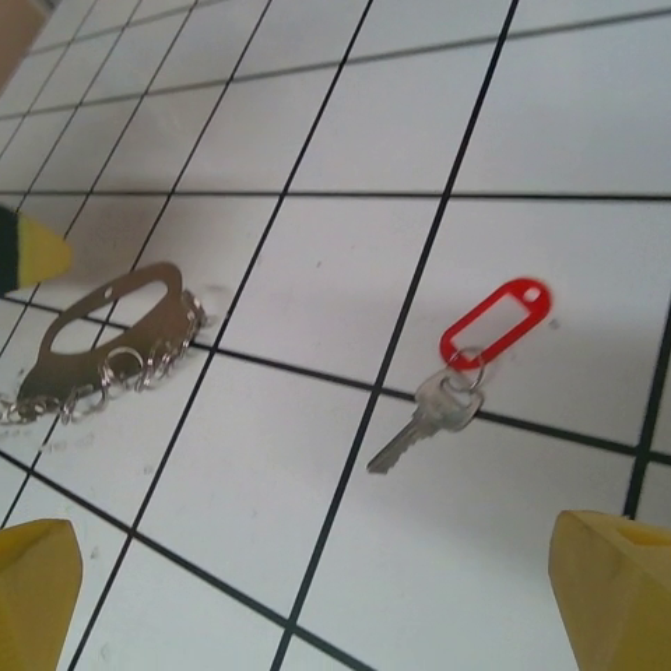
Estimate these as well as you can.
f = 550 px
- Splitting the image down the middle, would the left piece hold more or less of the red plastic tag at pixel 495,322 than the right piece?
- Less.
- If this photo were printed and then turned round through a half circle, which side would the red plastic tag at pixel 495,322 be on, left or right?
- Left.
